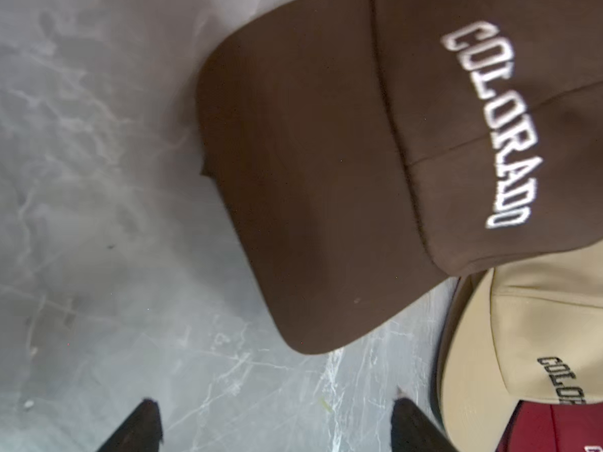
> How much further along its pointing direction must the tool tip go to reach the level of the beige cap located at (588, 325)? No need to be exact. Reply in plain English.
The gripper's remaining advance to be level with the beige cap located at (588, 325) is 13 cm.
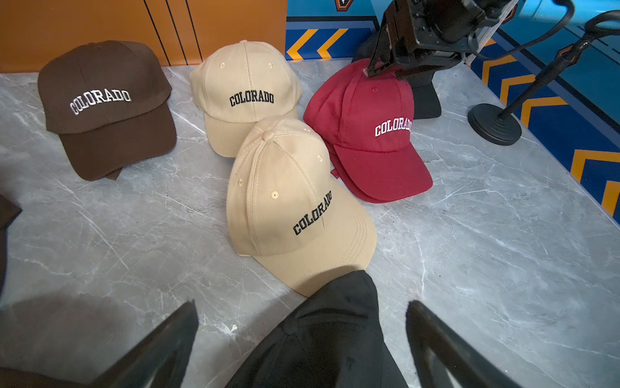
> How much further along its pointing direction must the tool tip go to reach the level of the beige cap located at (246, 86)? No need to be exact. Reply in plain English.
The gripper's remaining advance to be level with the beige cap located at (246, 86) is 34 cm.
